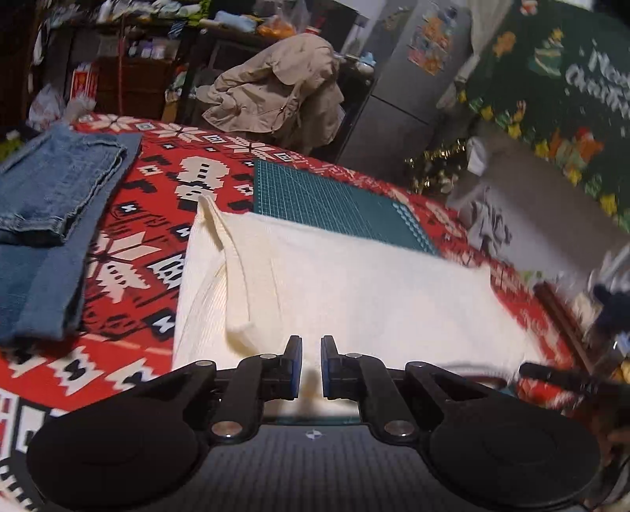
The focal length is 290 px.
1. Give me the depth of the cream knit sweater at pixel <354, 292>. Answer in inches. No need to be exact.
11 in
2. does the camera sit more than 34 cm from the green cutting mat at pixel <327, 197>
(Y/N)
Y
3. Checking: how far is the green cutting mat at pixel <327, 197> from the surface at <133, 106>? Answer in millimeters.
1620 mm
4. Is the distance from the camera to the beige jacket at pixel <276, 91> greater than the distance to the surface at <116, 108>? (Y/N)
N
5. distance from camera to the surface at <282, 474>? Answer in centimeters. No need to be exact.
5 cm
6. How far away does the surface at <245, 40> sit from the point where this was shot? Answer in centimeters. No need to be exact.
117 cm
